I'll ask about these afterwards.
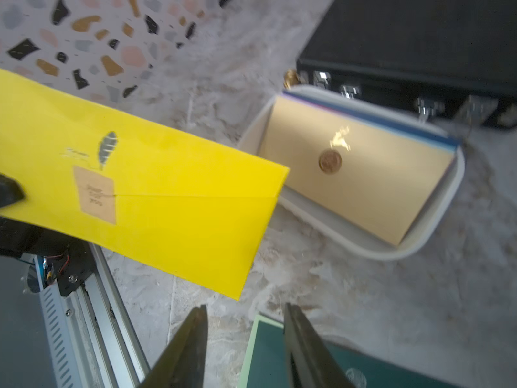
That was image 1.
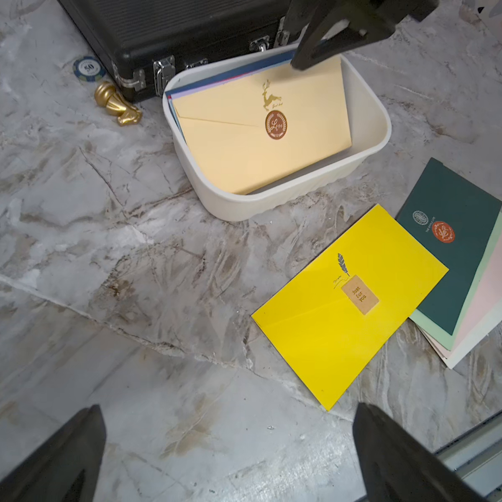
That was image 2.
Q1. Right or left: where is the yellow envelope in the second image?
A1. right

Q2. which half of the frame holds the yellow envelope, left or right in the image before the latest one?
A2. left

